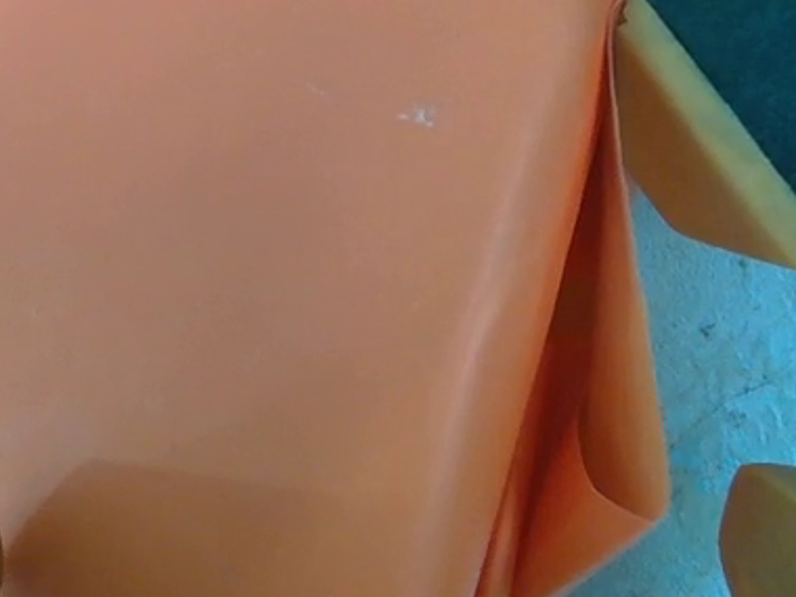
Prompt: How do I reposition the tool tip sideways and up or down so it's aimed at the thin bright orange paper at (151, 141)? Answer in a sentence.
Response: Before approaching the thin bright orange paper at (151, 141), the arm must first move 2.7cm to the left and 3.1cm up.

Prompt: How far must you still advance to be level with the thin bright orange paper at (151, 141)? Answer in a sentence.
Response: Only counting the approach direction, the thin bright orange paper at (151, 141) is forward of the fingertip plane by 3.4cm.

